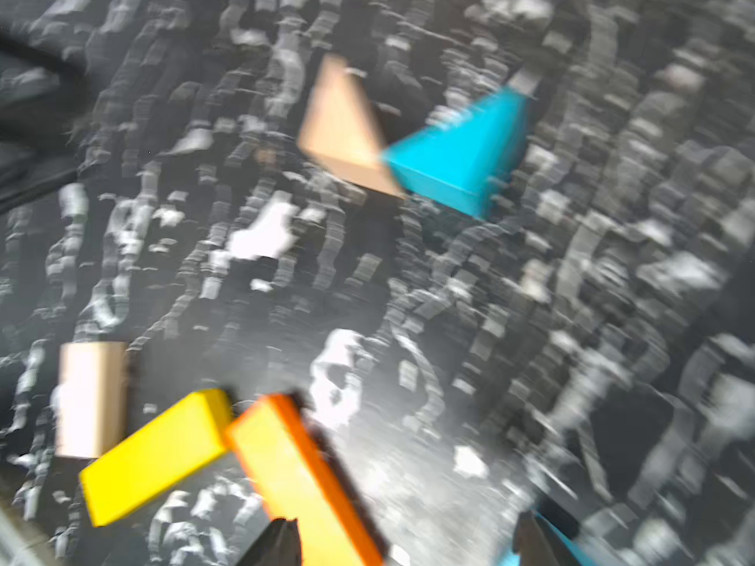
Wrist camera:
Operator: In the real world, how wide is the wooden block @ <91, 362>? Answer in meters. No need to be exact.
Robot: 0.04 m
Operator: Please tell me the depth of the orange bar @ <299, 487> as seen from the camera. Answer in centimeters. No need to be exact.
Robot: 17 cm
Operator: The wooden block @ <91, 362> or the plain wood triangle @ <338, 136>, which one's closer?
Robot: the plain wood triangle
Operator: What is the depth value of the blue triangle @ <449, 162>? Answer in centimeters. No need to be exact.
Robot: 15 cm
